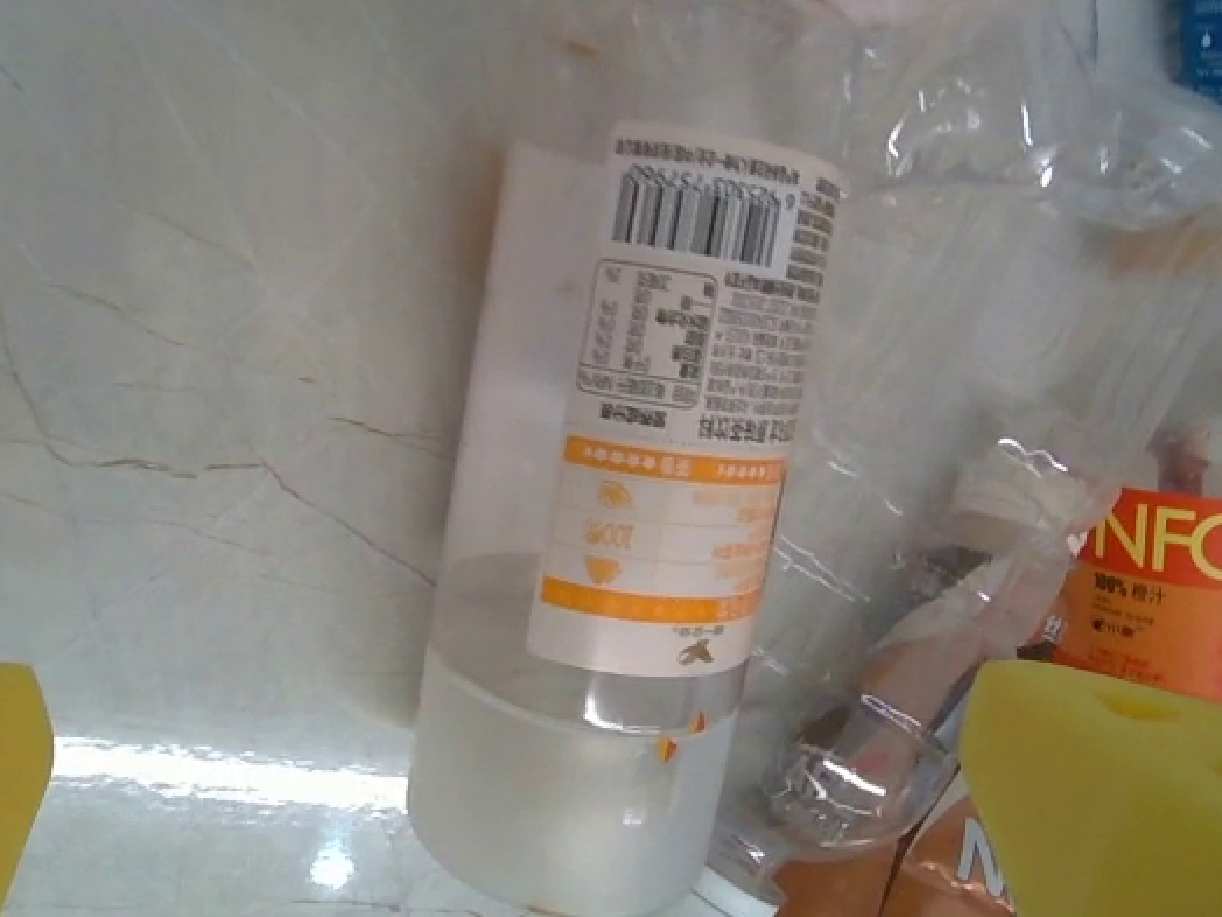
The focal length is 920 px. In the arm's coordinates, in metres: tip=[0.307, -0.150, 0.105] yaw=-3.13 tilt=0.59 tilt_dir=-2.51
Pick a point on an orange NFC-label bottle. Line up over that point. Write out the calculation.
Orange NFC-label bottle: pixel (1160, 589)
Spot straight below the gripper: (274, 504)
Error right in the image ~ 0.215 m
Error up in the image ~ -0.041 m
Image right, in the arm's axes = (cos(yaw), sin(yaw)) = (cos(-3.13), sin(-3.13)) = (-1.000, -0.012)
Image up, in the arm's axes = (-sin(yaw), cos(yaw)) = (0.012, -1.000)
Move = error right * image right + error up * image up = 0.215 * (-1.000, -0.012) + (-0.041) * (0.012, -1.000) = (-0.215, 0.038) m
New position = tip + move = (0.307, -0.150) + (-0.215, 0.038) = (0.092, -0.112) m
Distance to move = sqrt((-0.215)**2 + 0.038**2) = 0.218 m
Lined up before moving (within 0.02 m)? 0.218 >= 0.02, so no
